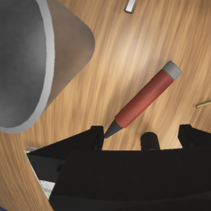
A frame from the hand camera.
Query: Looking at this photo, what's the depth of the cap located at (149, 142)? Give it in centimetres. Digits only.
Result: 13.5
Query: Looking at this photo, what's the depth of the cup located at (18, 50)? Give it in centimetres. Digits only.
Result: 9.6
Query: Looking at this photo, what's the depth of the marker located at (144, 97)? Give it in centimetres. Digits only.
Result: 12.2
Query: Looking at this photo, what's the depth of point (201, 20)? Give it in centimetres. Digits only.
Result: 9.8
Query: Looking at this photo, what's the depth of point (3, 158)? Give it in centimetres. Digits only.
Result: 22.8
